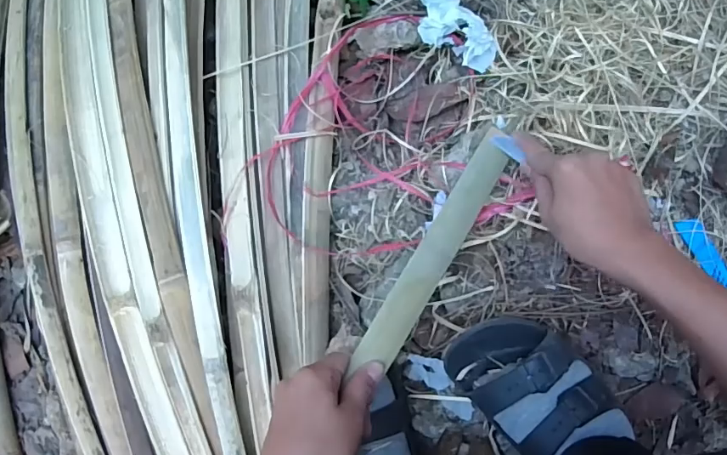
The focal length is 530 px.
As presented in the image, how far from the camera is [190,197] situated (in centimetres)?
49.6

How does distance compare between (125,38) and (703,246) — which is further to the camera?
(125,38)

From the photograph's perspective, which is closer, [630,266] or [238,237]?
[630,266]

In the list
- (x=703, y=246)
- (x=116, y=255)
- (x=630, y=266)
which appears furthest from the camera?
(x=116, y=255)

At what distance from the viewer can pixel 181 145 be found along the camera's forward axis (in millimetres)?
501

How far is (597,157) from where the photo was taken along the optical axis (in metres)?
0.38

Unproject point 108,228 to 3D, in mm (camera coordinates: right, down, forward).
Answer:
(-264, -9, 499)

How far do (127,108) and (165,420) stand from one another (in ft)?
1.07

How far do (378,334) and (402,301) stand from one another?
0.03 m

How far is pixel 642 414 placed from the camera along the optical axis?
17.58 inches

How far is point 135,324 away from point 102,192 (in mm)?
142

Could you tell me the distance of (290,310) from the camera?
511 mm

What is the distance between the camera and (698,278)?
0.31 metres

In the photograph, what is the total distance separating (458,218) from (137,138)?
33.3 cm

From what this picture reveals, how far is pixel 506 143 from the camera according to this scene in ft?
1.53

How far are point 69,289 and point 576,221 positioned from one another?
1.639 ft

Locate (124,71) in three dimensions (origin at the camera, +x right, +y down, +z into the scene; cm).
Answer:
(-25.6, -17.7, 50.6)

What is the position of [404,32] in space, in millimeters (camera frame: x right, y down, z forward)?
(37, -200, 508)

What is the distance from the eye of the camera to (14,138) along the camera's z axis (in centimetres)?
50.8

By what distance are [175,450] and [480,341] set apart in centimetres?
33.7

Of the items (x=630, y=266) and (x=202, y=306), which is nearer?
(x=630, y=266)

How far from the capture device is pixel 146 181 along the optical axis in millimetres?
502

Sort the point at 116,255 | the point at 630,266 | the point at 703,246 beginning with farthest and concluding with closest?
the point at 116,255 > the point at 703,246 > the point at 630,266
